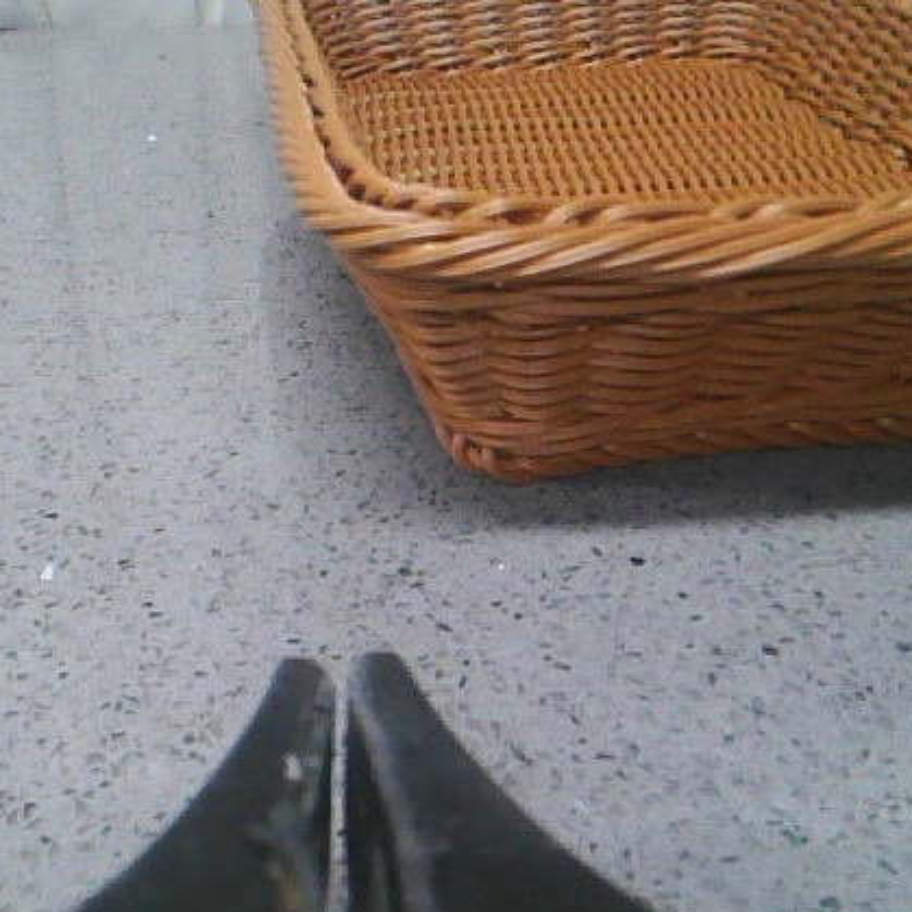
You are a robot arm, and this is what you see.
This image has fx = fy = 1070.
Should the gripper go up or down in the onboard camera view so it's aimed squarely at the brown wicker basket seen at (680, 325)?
Up.

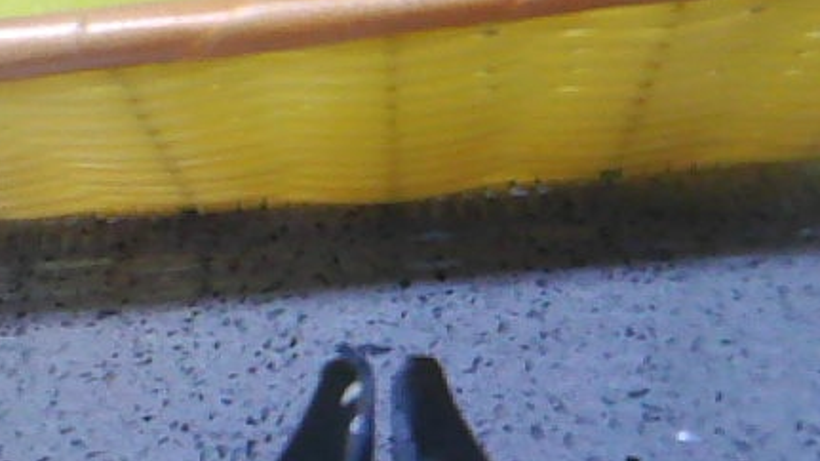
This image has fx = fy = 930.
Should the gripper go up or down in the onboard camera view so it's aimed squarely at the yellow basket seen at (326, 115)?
Up.

